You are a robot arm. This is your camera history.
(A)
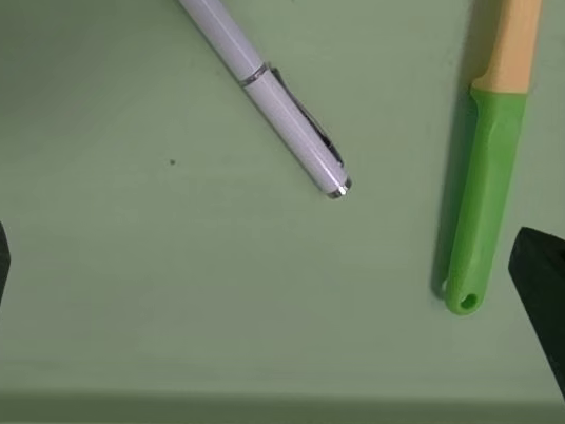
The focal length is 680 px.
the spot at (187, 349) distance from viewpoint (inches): 8.9
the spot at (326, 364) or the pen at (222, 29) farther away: spot at (326, 364)
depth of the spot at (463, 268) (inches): 9.4
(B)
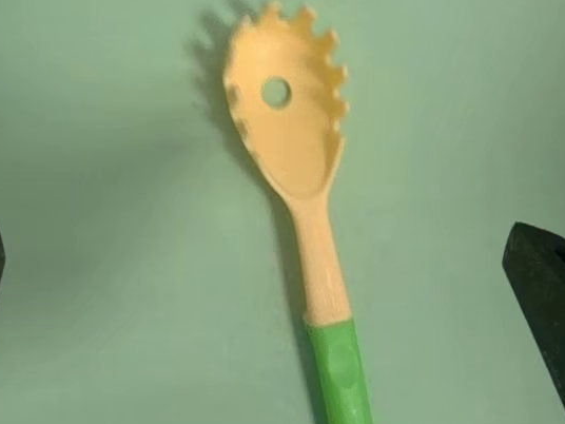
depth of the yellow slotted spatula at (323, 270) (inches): 8.6
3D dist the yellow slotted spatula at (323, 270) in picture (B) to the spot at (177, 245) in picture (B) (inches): 1.9
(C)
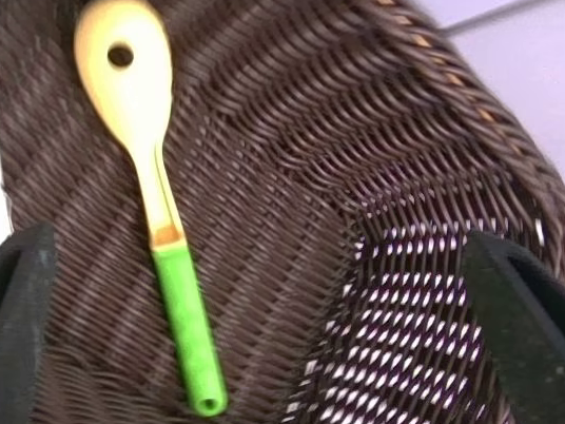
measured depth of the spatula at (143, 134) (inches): 10.8
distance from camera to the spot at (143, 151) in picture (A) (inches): 8.1
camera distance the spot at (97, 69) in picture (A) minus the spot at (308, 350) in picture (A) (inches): -1.8
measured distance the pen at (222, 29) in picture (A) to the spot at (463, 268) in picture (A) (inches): 4.5
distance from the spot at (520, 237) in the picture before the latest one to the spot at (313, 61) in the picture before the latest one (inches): 4.6
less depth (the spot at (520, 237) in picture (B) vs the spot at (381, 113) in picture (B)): spot at (520, 237) in picture (B)
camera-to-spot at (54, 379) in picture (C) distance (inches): 8.9
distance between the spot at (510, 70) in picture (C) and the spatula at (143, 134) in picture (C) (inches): 5.6
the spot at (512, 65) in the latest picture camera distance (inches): 10.4
